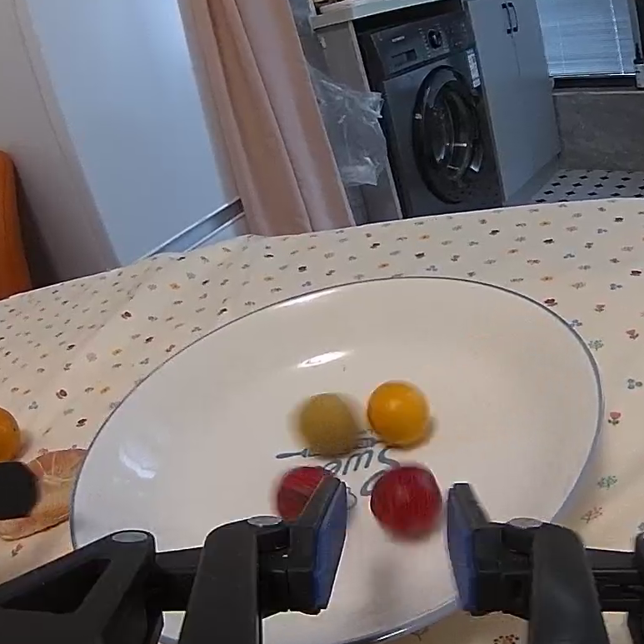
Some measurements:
The actual distance between the small orange fruit at (399, 412) and the yellow-green fruit at (329, 421) is close to 0.03 m.
From where the picture was taken, the white plate at (227, 363) is about 0.29 m away.
Of the yellow-green fruit at (329, 421) and the blurred red fruit at (406, 501), nearest the camera position is the blurred red fruit.
